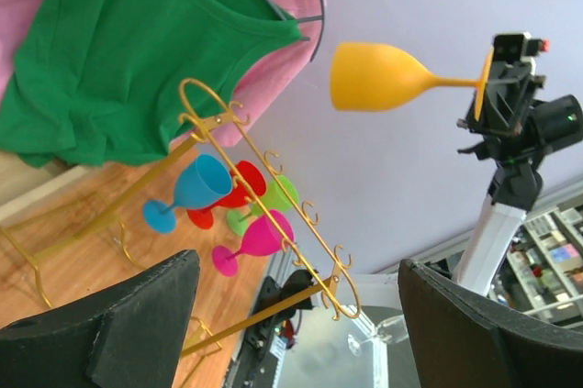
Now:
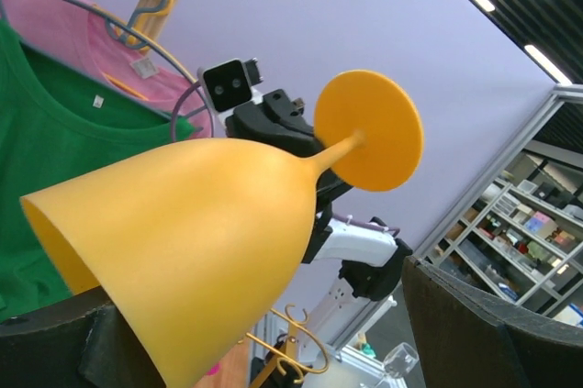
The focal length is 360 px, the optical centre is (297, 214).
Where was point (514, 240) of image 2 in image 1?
[532, 261]
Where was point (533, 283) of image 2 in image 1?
[532, 308]
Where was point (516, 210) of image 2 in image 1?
[549, 234]
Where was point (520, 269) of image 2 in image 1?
[525, 290]
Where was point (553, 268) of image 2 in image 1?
[557, 301]
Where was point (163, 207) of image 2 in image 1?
moved
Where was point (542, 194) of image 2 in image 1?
[582, 229]
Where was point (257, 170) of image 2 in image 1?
moved
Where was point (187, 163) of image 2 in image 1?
moved
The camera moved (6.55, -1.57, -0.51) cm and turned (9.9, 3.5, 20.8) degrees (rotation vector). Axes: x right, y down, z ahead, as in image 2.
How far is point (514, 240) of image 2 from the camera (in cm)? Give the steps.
In image 1: (532, 261)
Lens distortion: small
Without the rotation = (532, 261) rotated by (-9.9, -3.5, -20.8) degrees = (518, 239)
Parallax in x = 518 - 514 = 4 px, too small to triangulate
Depth by eye ≈ 446.4 cm
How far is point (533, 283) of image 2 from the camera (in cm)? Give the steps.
In image 1: (532, 308)
Lens distortion: small
Without the rotation = (532, 308) rotated by (-9.9, -3.5, -20.8) degrees = (539, 283)
Parallax in x = 539 - 533 = 6 px, too small to triangulate
Depth by eye ≈ 415.9 cm
